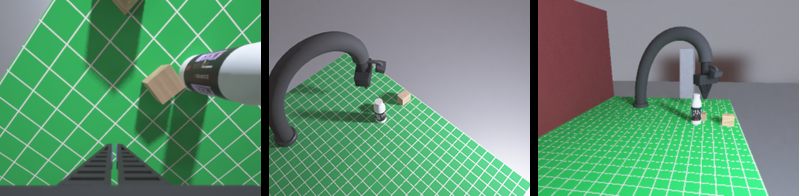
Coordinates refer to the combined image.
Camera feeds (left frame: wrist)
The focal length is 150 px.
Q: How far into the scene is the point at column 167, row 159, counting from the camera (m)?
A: around 0.225 metres
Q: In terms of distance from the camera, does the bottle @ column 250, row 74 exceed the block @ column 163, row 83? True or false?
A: false
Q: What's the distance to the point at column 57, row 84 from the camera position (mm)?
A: around 189 millimetres
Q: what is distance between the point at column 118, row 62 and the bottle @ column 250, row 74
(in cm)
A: around 13.1 centimetres
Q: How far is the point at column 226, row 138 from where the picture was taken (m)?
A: around 0.229 metres
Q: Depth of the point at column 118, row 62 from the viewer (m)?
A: around 0.193 metres
